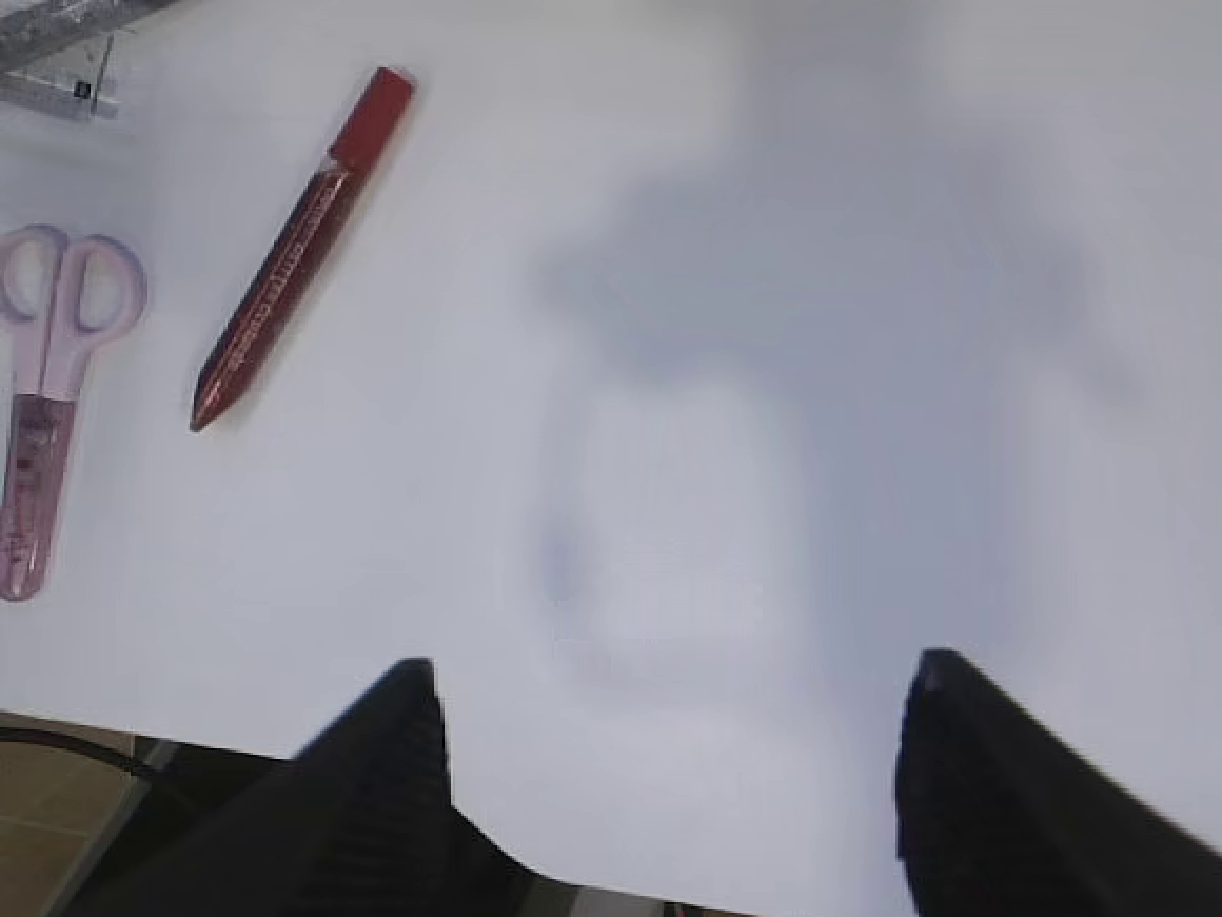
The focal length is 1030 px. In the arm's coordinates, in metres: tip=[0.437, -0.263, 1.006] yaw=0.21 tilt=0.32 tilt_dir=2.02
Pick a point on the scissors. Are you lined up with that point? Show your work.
Scissors: pixel (53, 338)
Where the gripper would land: (710, 471)
Error right in the picture ~ -0.215 m
Error up in the picture ~ 0.044 m
Picture right, in the arm's axes = (cos(yaw), sin(yaw)) = (cos(0.21), sin(0.21)) = (0.978, 0.208)
Picture up, in the arm's axes = (-sin(yaw), cos(yaw)) = (-0.208, 0.978)
Move = error right * picture right + error up * picture up = -0.215 * (0.978, 0.208) + 0.044 * (-0.208, 0.978) = (-0.219, -0.002) m
Target = tip + move = (0.437, -0.263) + (-0.219, -0.002) = (0.218, -0.265) m
Length of the move = sqrt((-0.219)**2 + (-0.002)**2) = 0.219 m
Lined up (within 0.02 m)? 0.219 >= 0.02, so no
